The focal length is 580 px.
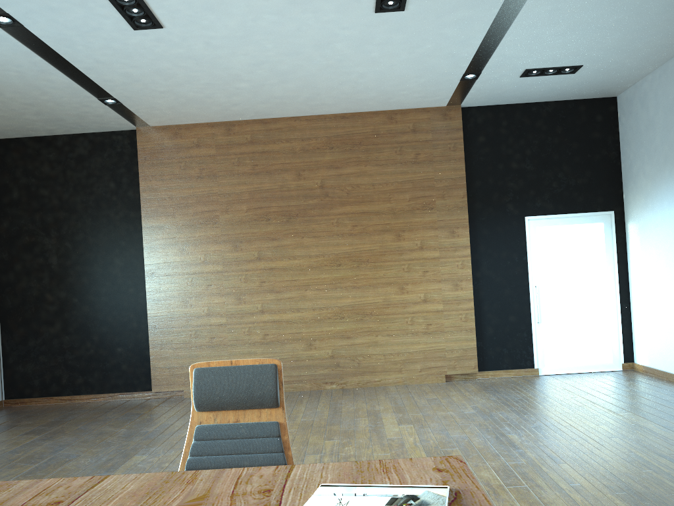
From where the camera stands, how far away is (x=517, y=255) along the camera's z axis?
7944 millimetres

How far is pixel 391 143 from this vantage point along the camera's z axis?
7.89 metres

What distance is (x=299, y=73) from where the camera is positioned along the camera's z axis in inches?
249

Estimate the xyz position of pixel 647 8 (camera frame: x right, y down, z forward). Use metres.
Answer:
(2.79, -2.44, 5.25)

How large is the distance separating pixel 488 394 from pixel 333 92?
4.04 m

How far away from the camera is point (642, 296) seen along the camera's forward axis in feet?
24.8

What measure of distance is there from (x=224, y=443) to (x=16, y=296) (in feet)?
22.8

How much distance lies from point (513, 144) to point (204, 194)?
14.0ft

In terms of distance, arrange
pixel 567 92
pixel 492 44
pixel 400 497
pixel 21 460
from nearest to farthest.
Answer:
1. pixel 400 497
2. pixel 21 460
3. pixel 492 44
4. pixel 567 92

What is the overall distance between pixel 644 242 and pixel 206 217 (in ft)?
18.8

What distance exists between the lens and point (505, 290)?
7941 millimetres

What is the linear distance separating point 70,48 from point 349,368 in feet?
16.2

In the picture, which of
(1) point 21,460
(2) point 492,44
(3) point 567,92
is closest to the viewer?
(1) point 21,460

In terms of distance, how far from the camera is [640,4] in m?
5.17

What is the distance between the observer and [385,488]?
1.71 meters

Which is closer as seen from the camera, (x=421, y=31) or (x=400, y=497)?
(x=400, y=497)

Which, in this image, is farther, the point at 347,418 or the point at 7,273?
the point at 7,273

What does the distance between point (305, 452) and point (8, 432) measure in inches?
145

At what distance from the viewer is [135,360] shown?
8.04 meters

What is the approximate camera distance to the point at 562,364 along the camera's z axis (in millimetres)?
7944

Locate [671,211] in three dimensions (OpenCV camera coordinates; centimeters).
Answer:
(389, -80, 677)

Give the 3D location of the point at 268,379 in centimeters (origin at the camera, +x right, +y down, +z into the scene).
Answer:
(-28, 41, 243)

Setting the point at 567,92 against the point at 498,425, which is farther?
the point at 567,92
